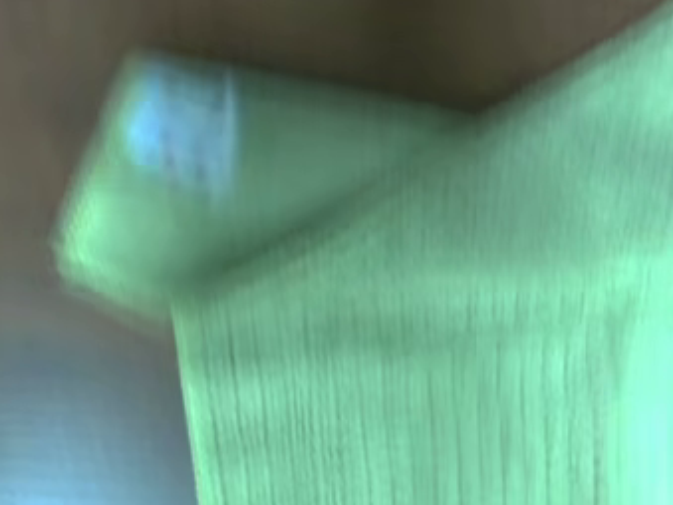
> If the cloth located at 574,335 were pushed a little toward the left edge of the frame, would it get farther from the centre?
No.
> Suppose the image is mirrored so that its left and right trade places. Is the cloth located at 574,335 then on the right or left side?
Left.
